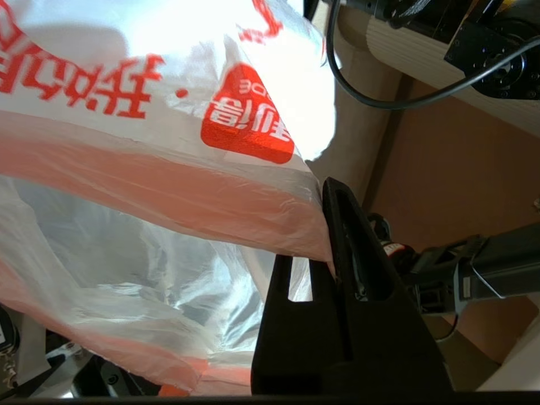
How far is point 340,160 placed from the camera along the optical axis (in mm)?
1241

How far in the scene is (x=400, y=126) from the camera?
1.273m

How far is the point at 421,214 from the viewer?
128.6cm

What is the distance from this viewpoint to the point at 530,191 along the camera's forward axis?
0.938m

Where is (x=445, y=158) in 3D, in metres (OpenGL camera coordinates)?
(0.558, 0.142, -1.144)

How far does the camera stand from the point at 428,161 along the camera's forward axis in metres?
1.209

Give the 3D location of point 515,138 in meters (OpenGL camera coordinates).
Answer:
(0.648, 0.169, -0.938)

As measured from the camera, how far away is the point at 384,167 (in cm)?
139.1

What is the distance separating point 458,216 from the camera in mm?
1152

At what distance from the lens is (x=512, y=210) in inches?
39.08

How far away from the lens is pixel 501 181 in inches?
39.40

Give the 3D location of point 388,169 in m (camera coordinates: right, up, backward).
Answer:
(0.450, 0.126, -1.376)
